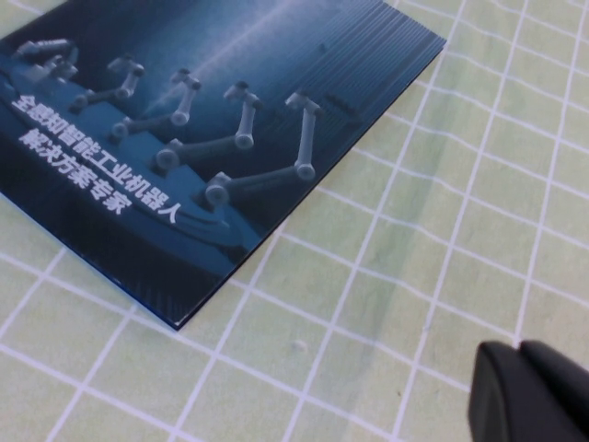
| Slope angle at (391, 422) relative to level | 0 degrees |
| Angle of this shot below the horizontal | 58 degrees |
